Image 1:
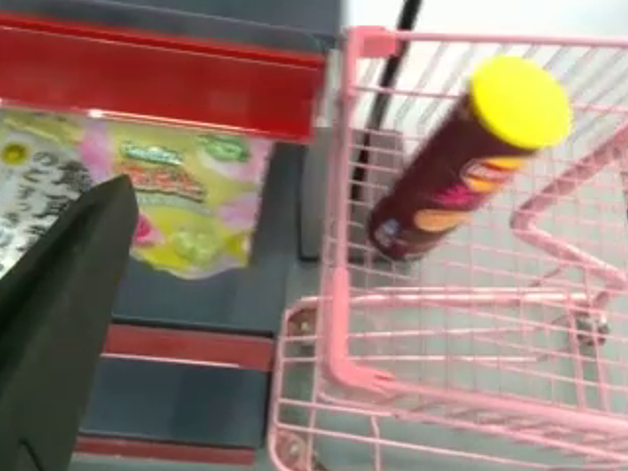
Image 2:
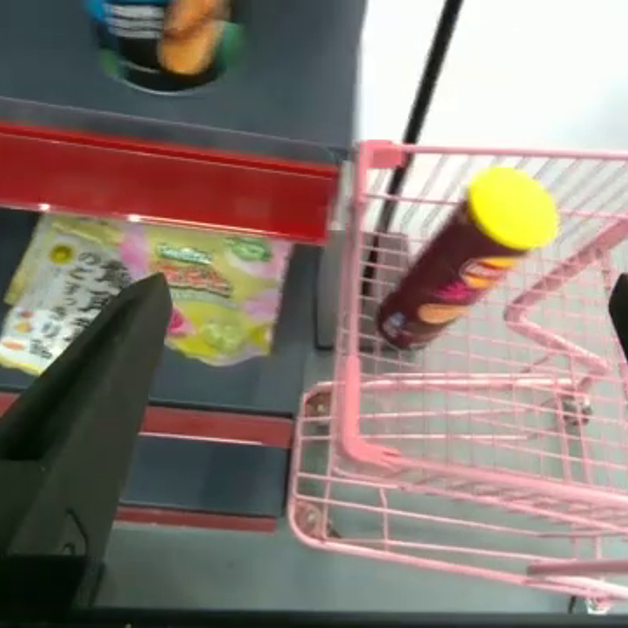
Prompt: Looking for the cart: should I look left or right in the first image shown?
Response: right

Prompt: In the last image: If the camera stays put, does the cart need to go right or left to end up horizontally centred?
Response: left

